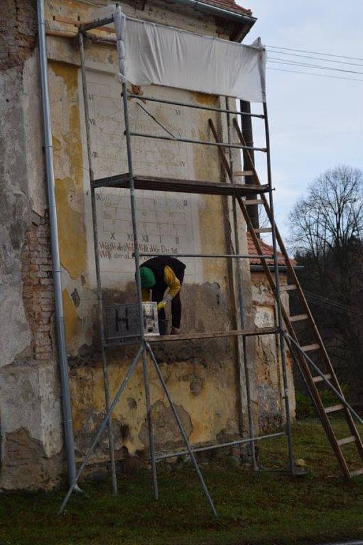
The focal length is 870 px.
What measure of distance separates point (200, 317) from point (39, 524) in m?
4.32

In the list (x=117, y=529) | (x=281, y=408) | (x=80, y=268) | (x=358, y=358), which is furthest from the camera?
(x=358, y=358)

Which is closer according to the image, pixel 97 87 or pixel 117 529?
pixel 117 529

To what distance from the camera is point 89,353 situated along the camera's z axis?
10922 mm

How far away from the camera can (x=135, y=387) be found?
449 inches

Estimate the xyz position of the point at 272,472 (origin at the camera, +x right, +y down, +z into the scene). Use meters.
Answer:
(1.27, 2.79, 12.11)

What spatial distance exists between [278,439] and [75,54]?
301 inches

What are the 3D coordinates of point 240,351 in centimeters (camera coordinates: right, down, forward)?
(87, 116, 1279)

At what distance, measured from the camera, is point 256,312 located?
19.0 meters

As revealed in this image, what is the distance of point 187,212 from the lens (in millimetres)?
12484

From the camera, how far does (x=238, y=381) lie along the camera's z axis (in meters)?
12.7

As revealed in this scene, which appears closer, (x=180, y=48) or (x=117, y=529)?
(x=117, y=529)

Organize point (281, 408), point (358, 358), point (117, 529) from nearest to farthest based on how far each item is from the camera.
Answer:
point (117, 529) < point (281, 408) < point (358, 358)

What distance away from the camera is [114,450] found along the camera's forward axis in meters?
11.1

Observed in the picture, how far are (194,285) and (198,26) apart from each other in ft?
12.7

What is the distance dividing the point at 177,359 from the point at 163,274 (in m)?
1.48

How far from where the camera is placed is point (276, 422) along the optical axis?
18406 mm

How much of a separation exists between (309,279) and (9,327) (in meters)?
35.0

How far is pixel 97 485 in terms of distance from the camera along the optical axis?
34.6 ft

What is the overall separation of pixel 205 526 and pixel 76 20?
6.56 meters

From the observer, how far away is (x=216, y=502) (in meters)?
10.2

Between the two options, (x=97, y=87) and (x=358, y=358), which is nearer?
(x=97, y=87)

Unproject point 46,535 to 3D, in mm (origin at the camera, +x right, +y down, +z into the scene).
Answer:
(-1340, 2603, 8602)
